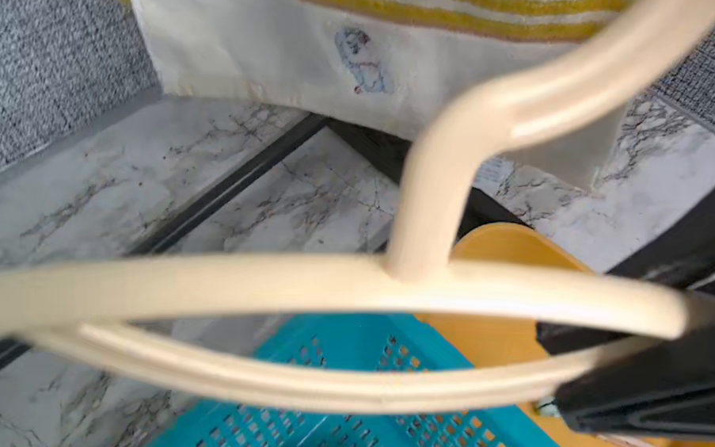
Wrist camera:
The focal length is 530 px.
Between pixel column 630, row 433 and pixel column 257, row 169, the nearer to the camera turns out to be pixel column 630, row 433.
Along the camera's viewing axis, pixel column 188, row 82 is 40.8 cm out.
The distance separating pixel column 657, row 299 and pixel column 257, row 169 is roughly 45.6 cm.
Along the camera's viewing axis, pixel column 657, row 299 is 8.9 cm out.
